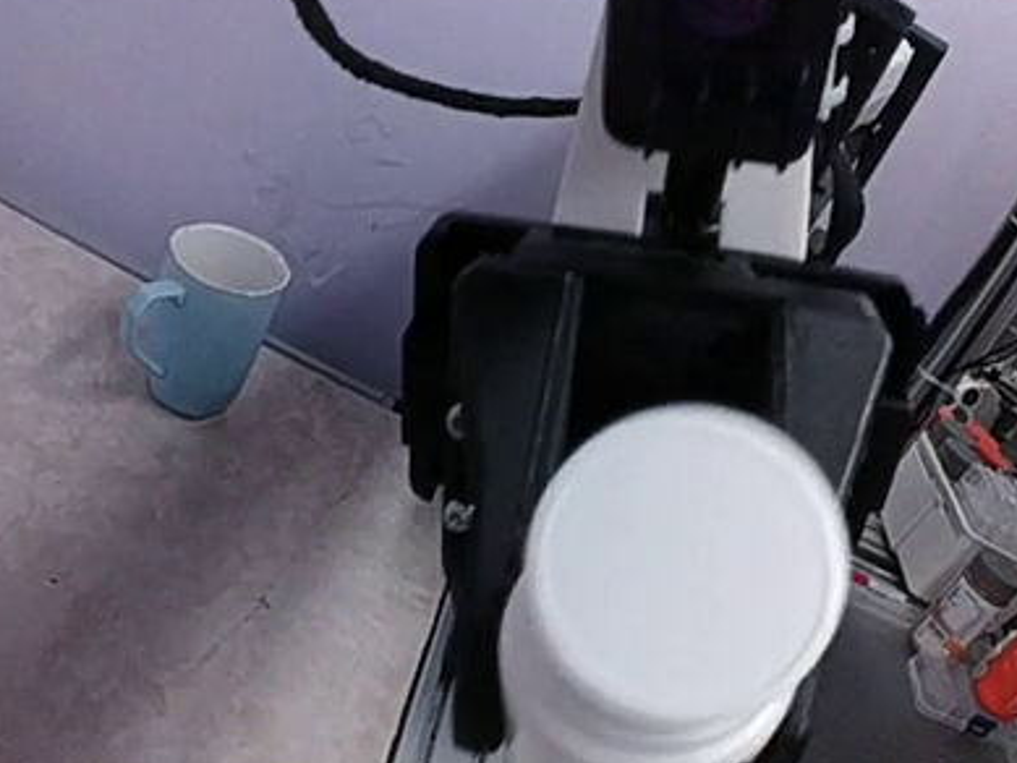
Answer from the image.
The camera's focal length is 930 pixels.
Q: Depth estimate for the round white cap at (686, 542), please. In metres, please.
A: About 0.081 metres.
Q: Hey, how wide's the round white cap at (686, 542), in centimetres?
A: About 2.9 centimetres.
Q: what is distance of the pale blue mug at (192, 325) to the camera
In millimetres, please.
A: About 535 millimetres.
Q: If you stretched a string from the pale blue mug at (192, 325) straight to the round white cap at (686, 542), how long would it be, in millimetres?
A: About 515 millimetres.
